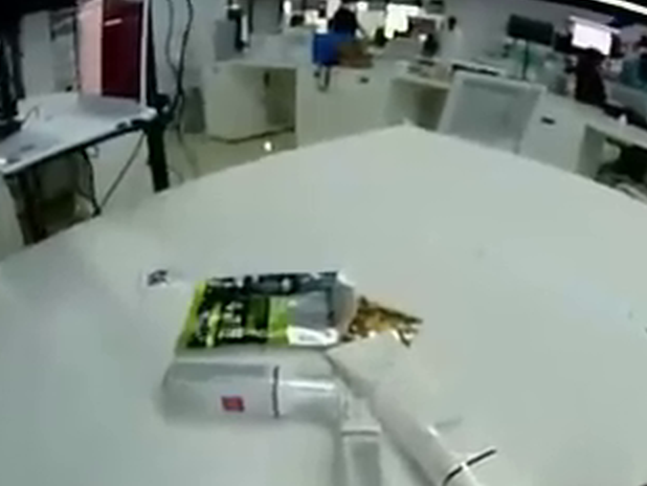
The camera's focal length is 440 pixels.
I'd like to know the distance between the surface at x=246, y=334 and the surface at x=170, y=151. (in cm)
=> about 368.7 centimetres
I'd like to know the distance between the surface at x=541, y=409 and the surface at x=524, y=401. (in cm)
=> about 1.6 centimetres
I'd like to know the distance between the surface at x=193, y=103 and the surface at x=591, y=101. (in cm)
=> about 352.7 centimetres
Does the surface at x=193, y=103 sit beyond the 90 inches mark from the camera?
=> yep
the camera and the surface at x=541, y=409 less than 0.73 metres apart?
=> yep
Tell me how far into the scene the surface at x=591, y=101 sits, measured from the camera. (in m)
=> about 2.975 metres
